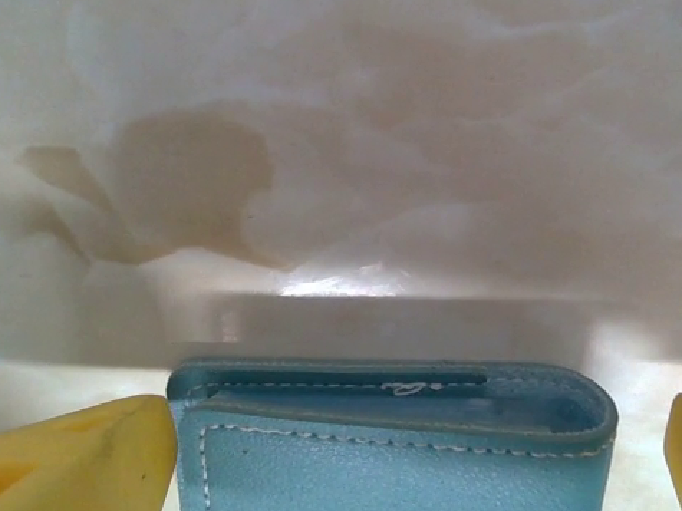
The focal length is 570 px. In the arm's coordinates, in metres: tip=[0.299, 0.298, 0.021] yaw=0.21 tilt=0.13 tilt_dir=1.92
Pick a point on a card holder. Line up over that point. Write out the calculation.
Card holder: at (305, 452)
Spot straight below the gripper: (421, 421)
Error right in the image ≈ -0.018 m
Error up in the image ≈ -0.004 m
Image right, in the arm's axes = (cos(yaw), sin(yaw)) = (cos(0.21), sin(0.21)) = (0.978, 0.208)
Image up, in the arm's axes = (-sin(yaw), cos(yaw)) = (-0.208, 0.978)
Move = error right × image right + error up × image up = -0.018 × (0.978, 0.208) + (-0.004) × (-0.208, 0.978) = (-0.017, -0.008) m
Goal = tip + move = (0.299, 0.298) + (-0.017, -0.008) = (0.282, 0.290) m
Length of the move = √((-0.017)² + (-0.008)²) = 0.019 m
Lined up before the move (within 0.02 m)? 0.019 < 0.02, so yes
